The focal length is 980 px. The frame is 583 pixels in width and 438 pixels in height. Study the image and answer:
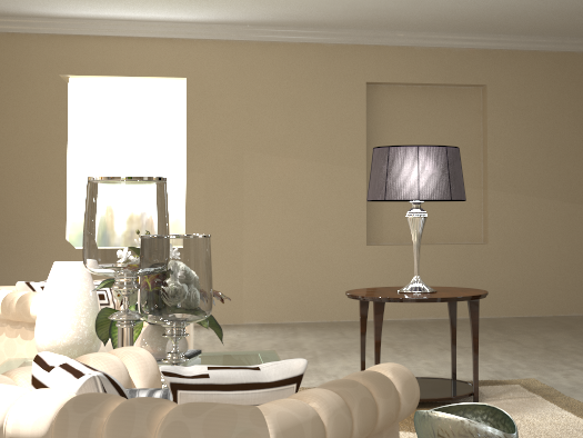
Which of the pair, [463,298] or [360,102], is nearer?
[463,298]

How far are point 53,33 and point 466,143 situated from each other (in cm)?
344

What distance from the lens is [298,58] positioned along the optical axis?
7941mm

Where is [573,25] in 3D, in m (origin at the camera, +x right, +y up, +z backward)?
(2.24, 1.54, -7.58)

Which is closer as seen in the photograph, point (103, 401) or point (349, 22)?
point (103, 401)

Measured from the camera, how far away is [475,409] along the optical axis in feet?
9.35

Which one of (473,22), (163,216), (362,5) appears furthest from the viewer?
(473,22)

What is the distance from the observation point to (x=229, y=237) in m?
7.90

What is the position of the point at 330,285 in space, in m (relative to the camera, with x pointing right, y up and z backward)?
(0.32, -0.53, -7.98)

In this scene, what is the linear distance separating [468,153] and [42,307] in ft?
16.6

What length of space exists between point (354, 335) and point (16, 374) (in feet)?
16.5

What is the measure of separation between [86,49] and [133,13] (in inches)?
21.8

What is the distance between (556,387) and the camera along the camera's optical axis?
490 centimetres

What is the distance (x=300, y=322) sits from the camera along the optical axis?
7930 millimetres

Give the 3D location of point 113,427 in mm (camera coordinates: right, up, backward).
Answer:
(-312, -368, -1818)

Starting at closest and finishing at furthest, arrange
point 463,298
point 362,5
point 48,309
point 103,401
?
point 103,401 < point 48,309 < point 463,298 < point 362,5

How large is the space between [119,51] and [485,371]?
159 inches

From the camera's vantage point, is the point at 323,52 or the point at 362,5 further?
the point at 323,52

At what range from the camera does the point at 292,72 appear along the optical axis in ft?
26.0

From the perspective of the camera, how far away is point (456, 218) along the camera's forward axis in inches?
324

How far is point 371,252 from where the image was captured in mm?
8008

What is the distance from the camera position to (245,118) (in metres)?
7.90

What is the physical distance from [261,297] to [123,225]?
16.7 feet
